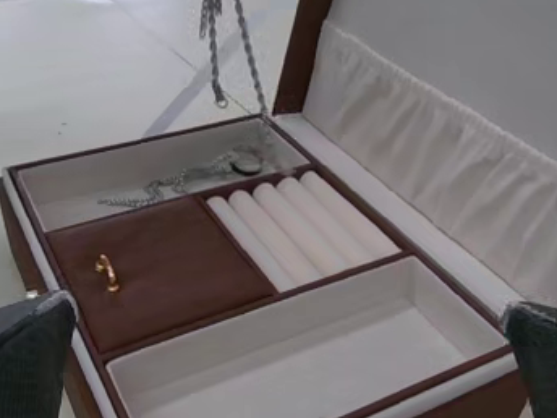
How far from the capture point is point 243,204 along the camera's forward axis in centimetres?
31.6

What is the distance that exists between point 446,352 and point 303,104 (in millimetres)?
198

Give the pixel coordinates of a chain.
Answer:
(240,28)

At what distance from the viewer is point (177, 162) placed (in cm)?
36.9

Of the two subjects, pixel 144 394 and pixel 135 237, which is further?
pixel 135 237

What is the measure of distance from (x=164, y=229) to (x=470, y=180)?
0.144 metres

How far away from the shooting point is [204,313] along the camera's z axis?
0.813 feet

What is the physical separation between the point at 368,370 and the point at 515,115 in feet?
0.421

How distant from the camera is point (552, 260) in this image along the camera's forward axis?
0.269 m

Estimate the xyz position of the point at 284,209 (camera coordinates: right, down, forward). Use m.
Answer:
(0.002, 0.001, 0.315)

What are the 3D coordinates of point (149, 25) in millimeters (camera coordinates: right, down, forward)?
(-134, -189, 664)

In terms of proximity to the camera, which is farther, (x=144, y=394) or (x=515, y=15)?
(x=515, y=15)

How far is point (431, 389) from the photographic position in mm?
227

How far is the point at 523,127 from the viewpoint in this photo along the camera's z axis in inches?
11.03

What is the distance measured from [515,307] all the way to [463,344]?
0.175 meters

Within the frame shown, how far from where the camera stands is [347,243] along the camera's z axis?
29.6 centimetres

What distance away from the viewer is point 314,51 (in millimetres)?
391

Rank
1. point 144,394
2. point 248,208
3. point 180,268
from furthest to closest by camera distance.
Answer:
1. point 248,208
2. point 180,268
3. point 144,394
